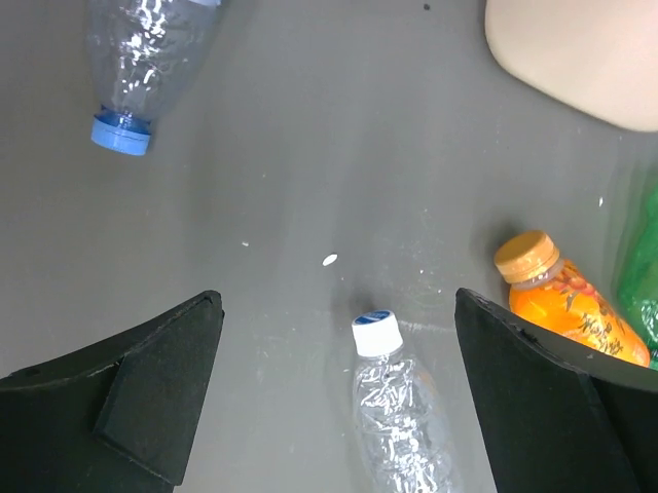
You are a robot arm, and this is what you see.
Hit the orange bottle near x=551, y=295 sideways toward the nearest side edge of the frame. Which way is that, left or right? Answer: right
If the gripper moved sideways into the green bottle near x=638, y=287, which side of the gripper, right or left, would lead into the contact, as the camera sees it? Answer: right
Turning the photo upside down by spinning it 180 degrees, on which side would the green bottle near x=638, y=287 appear, left or right? Answer: left
